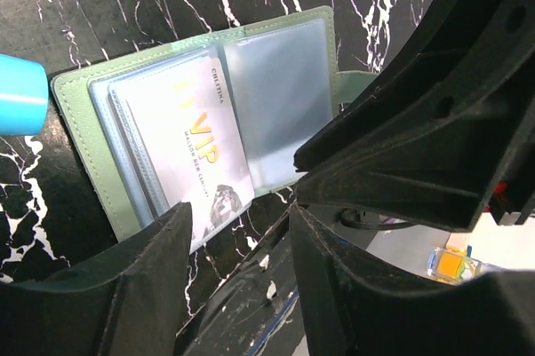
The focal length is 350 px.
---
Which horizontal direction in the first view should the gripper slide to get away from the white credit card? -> Right
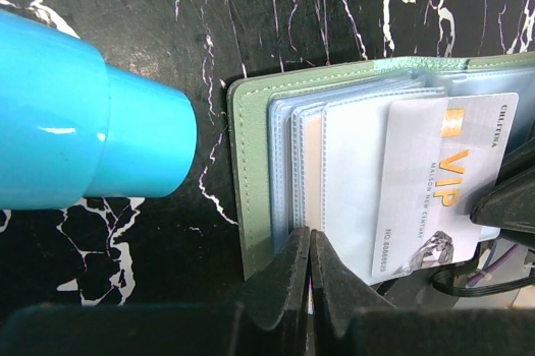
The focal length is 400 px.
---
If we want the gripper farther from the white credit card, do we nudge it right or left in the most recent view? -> Left
